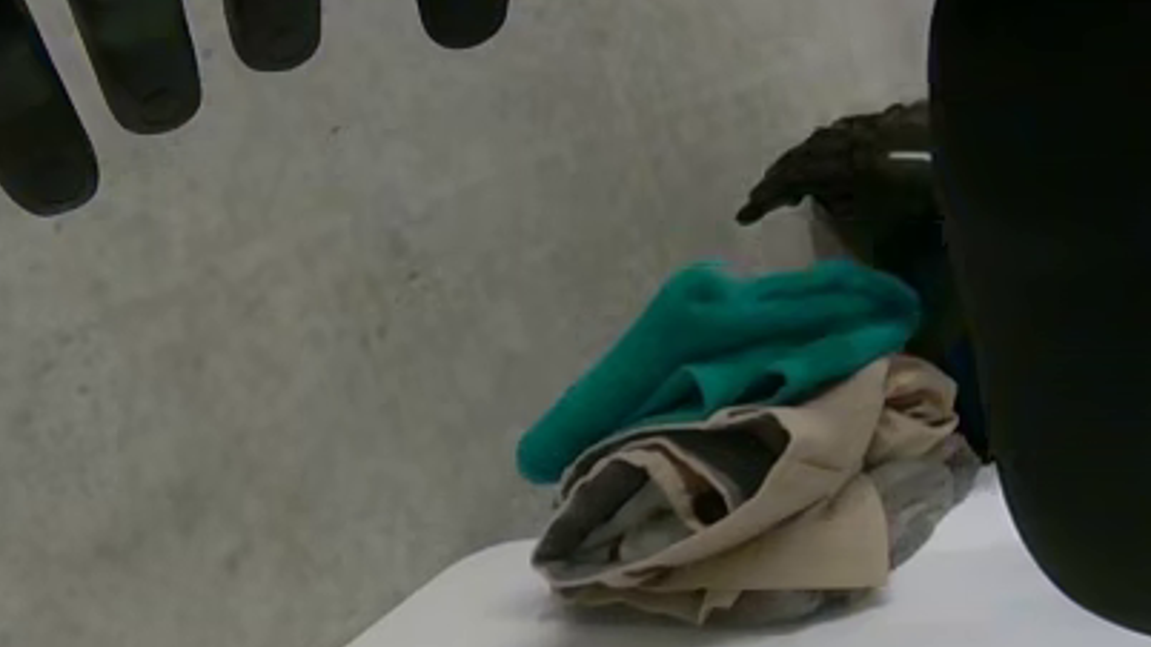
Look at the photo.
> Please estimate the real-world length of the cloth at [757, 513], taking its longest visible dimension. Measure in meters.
about 0.274 m
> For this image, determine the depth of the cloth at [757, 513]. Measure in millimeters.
about 585 mm
